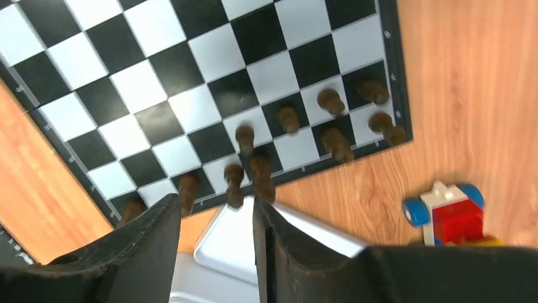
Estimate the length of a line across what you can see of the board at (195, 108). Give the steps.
Physical size ≈ 29.9 cm
Endpoints: (24, 108), (408, 108)
Size in pixels = 408 − 24 = 384 px
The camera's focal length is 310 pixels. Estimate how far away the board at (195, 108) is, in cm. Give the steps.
Depth = focal length × physical size ÷ size in pixels = 310 × 29.9 ÷ 384 = 24.1 cm
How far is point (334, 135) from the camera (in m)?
0.243
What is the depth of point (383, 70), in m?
0.227
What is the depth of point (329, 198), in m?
0.306
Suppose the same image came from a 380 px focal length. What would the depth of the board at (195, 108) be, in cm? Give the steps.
Depth = focal length × physical size ÷ size in pixels = 380 × 29.9 ÷ 384 = 29.6 cm
